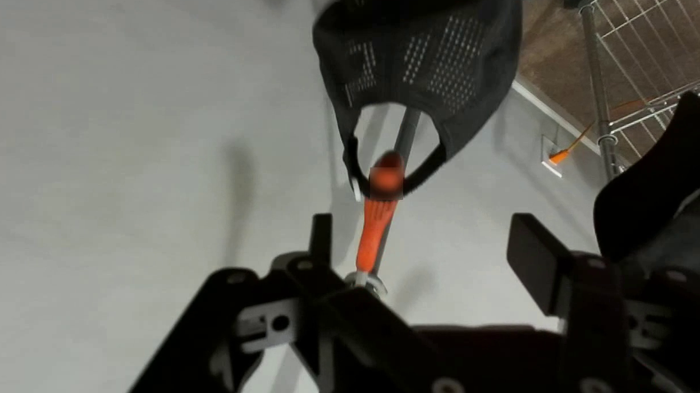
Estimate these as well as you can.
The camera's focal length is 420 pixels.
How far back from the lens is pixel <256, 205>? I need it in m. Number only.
0.669
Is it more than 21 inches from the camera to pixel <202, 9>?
yep
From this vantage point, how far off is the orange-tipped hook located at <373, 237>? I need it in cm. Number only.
30.0
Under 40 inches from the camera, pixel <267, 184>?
yep
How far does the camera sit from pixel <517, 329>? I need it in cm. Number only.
9.7
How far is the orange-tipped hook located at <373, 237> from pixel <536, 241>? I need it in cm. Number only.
16.6
